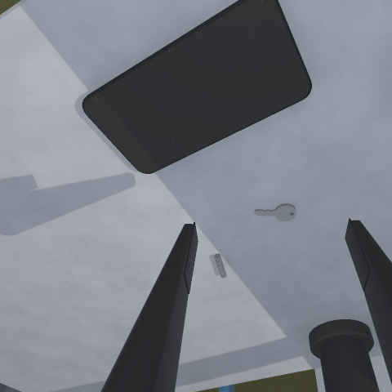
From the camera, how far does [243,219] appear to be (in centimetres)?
32.0

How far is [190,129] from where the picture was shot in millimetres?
254

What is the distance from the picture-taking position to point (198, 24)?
213 millimetres

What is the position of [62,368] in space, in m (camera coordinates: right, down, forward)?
(-0.219, 0.292, 0.588)

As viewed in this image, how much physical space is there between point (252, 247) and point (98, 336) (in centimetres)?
29.7

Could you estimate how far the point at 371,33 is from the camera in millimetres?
198

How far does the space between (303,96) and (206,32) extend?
79 millimetres

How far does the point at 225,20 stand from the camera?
202mm

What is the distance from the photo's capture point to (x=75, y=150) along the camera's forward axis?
0.959 ft

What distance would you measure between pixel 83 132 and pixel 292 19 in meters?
0.18

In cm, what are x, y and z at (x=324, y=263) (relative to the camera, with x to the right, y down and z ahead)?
(14.7, 7.7, 34.8)

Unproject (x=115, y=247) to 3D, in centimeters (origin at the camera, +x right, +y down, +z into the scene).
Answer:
(-8.4, 5.6, 36.8)

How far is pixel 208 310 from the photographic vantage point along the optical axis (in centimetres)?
43.3

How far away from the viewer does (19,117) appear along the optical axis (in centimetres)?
27.9

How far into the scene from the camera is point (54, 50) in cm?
24.0
